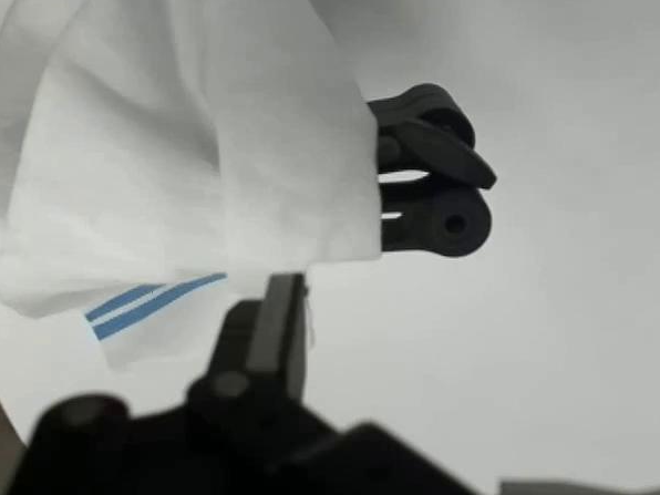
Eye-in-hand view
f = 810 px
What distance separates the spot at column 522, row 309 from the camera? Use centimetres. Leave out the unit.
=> 55.5
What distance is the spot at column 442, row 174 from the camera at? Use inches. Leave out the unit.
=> 10.7
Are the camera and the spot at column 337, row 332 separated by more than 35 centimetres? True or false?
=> true
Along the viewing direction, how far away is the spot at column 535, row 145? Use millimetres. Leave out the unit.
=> 513
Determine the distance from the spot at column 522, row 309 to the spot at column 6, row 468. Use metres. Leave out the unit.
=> 1.209
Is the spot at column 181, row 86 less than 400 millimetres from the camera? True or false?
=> true
